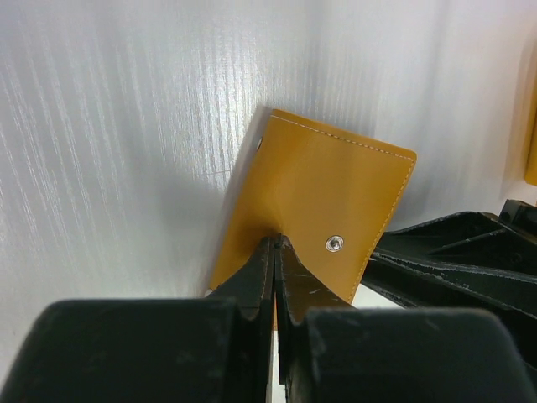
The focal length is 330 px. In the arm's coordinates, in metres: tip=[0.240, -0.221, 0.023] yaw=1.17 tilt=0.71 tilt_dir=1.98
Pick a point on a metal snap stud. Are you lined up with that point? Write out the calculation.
Metal snap stud: at (334, 243)
Where the gripper would land if it went straight down: (261, 232)
Error right in the picture ≈ 0.028 m
Error up in the picture ≈ -0.004 m
Picture right, in the arm's axes = (cos(yaw), sin(yaw)) = (cos(1.17), sin(1.17)) = (0.390, 0.921)
Picture up, in the arm's axes = (-sin(yaw), cos(yaw)) = (-0.921, 0.390)
Move = error right * picture right + error up * picture up = 0.028 * (0.390, 0.921) + (-0.004) * (-0.921, 0.390) = (0.015, 0.024) m
New position = tip + move = (0.240, -0.221) + (0.015, 0.024) = (0.255, -0.197) m
Length of the move = sqrt(0.015^2 + 0.024^2) = 0.028 m
Lined up (within 0.02 m)? 0.028 >= 0.02, so no
